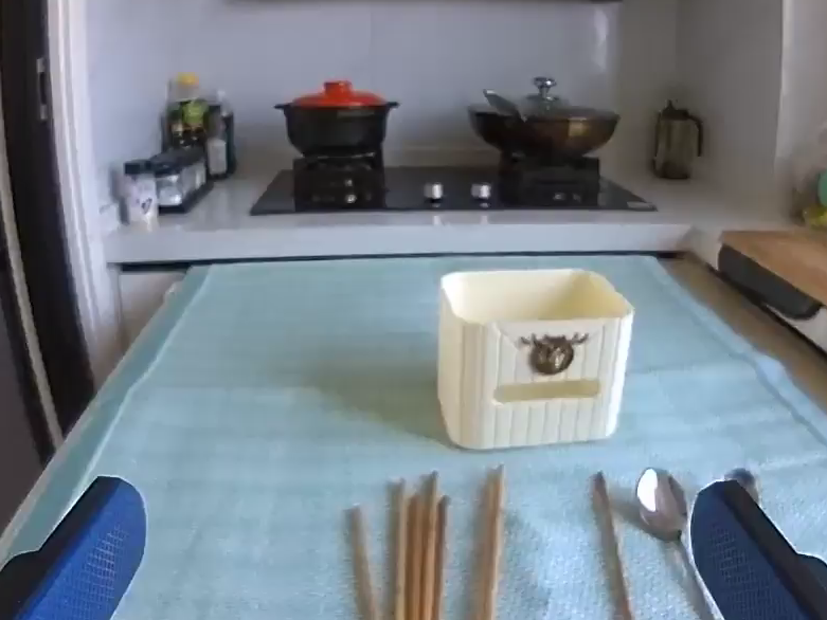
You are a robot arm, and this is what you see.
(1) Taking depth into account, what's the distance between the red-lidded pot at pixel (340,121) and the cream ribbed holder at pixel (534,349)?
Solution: It's about 82.7 cm.
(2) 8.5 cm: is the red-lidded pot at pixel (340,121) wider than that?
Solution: Yes
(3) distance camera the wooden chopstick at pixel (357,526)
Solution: Its depth is about 47.7 cm.
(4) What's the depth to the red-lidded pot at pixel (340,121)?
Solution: It's roughly 122.8 cm from the lens.
